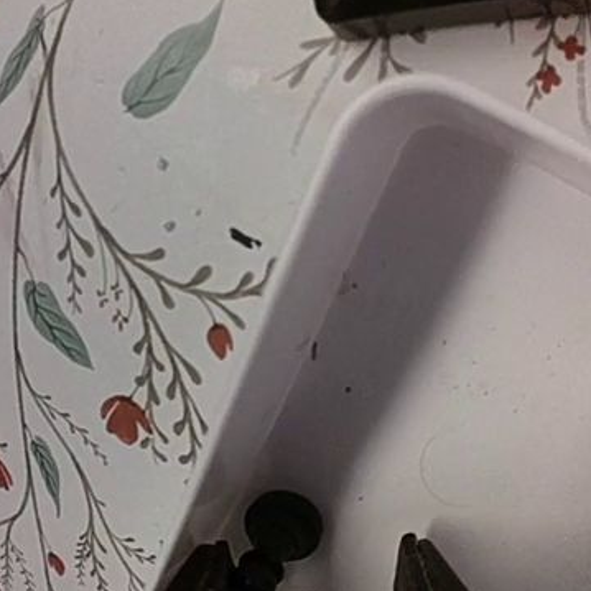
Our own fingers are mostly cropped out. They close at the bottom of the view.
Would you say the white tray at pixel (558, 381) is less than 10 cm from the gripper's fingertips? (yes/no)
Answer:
Yes
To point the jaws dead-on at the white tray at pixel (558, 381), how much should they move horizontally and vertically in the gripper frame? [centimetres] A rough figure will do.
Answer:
Right 4 cm / up 3 cm
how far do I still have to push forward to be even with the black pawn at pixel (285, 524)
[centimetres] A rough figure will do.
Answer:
Around 1 cm
